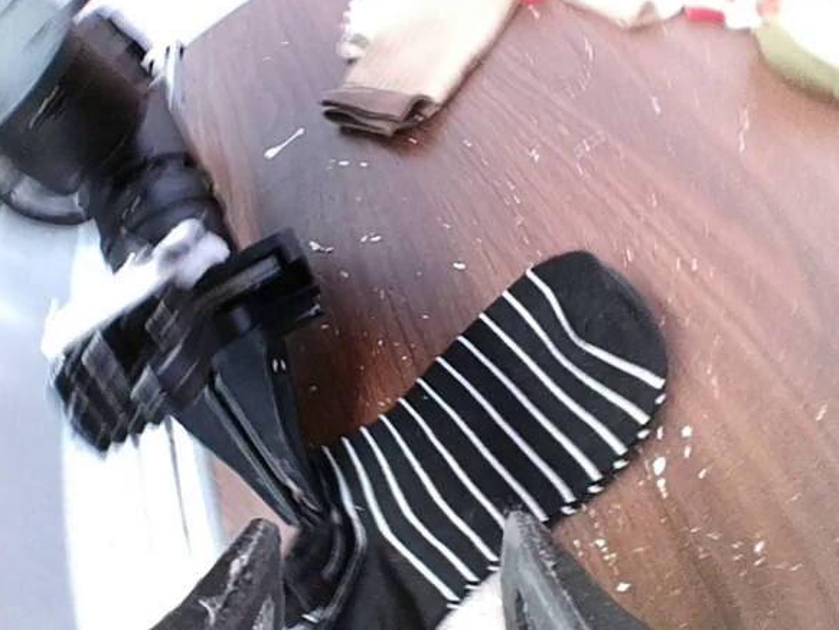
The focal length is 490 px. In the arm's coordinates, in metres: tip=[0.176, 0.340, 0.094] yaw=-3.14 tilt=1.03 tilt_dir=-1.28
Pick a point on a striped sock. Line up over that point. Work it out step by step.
Striped sock: pixel (532, 407)
Spot straight below the gripper: (487, 542)
Gap right in the image ~ 0.020 m
Gap up in the image ~ 0.047 m
Image right, in the arm's axes = (cos(yaw), sin(yaw)) = (cos(-3.14), sin(-3.14)) = (-1.000, -0.002)
Image up, in the arm's axes = (-sin(yaw), cos(yaw)) = (0.002, -1.000)
Move = gap right * image right + gap up * image up = 0.020 * (-1.000, -0.002) + 0.047 * (0.002, -1.000) = (-0.020, -0.047) m
Target = tip + move = (0.176, 0.340) + (-0.020, -0.047) = (0.156, 0.293) m
Distance to move = sqrt((-0.020)**2 + (-0.047)**2) = 0.051 m
Lined up already (within 0.02 m)? 0.051 >= 0.02, so no
